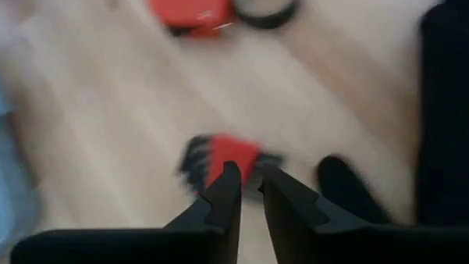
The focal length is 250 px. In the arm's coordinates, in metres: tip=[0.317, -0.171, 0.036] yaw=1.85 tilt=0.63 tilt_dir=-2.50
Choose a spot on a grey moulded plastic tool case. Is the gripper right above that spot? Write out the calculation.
Grey moulded plastic tool case: pixel (9, 205)
Going straight down, the gripper lands at: (264, 179)
Error right in the image ≈ -0.161 m
Error up in the image ≈ -0.016 m
Image right, in the arm's axes = (cos(yaw), sin(yaw)) = (cos(1.85), sin(1.85)) = (-0.276, 0.961)
Image up, in the arm's axes = (-sin(yaw), cos(yaw)) = (-0.961, -0.276)
Move = error right × image right + error up × image up = -0.161 × (-0.276, 0.961) + (-0.016) × (-0.961, -0.276) = (0.060, -0.150) m
Goal = tip + move = (0.317, -0.171) + (0.060, -0.150) = (0.377, -0.321) m
Length of the move = √(0.060² + (-0.150)²) = 0.162 m
Lined up (within 0.02 m)? 0.162 ≥ 0.02, so no
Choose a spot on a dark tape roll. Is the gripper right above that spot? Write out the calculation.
Dark tape roll: pixel (271, 21)
Going straight down, the gripper lands at: (264, 179)
Error right in the image ≈ 0.008 m
Error up in the image ≈ 0.094 m
Image right, in the arm's axes = (cos(yaw), sin(yaw)) = (cos(1.85), sin(1.85)) = (-0.276, 0.961)
Image up, in the arm's axes = (-sin(yaw), cos(yaw)) = (-0.961, -0.276)
Move = error right × image right + error up × image up = 0.008 × (-0.276, 0.961) + 0.094 × (-0.961, -0.276) = (-0.093, -0.018) m
Goal = tip + move = (0.317, -0.171) + (-0.093, -0.018) = (0.224, -0.189) m
Length of the move = √((-0.093)² + (-0.018)²) = 0.095 m
Lined up (within 0.02 m)? 0.095 ≥ 0.02, so no
